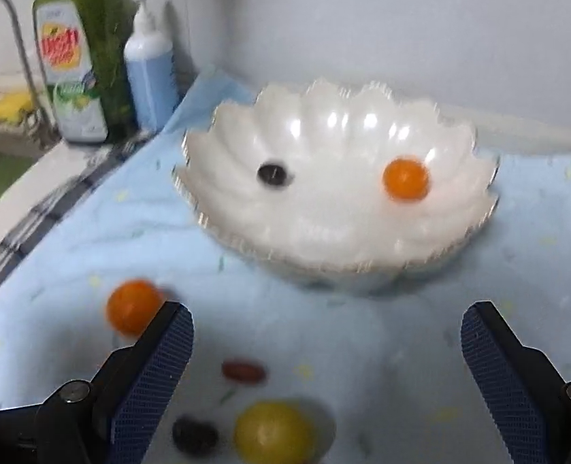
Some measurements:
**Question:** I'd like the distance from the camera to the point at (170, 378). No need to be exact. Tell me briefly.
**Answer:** Looks like 103 mm.

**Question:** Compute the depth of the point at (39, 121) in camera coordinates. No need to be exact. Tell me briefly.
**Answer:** Roughly 517 mm.

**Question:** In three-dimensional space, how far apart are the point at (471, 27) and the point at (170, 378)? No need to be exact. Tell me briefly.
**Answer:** Roughly 437 mm.

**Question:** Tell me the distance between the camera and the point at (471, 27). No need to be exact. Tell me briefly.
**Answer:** Roughly 377 mm from the viewpoint.

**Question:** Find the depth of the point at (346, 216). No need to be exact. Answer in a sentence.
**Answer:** It's roughly 383 mm from the lens.

